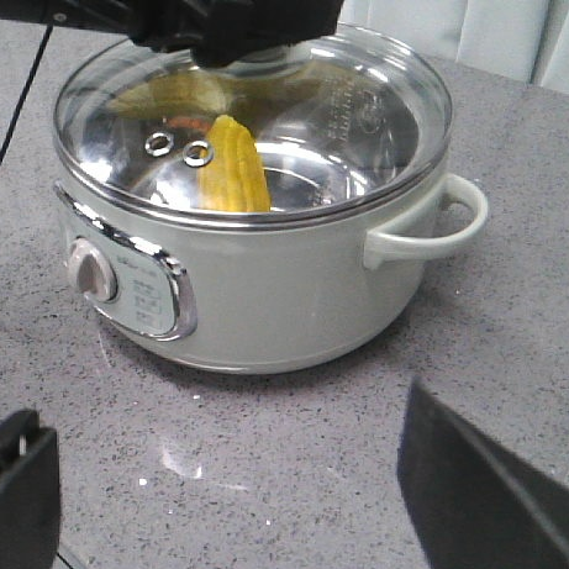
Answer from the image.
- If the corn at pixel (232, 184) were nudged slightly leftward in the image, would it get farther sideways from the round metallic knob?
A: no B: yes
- A
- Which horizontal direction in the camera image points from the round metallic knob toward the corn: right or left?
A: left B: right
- B
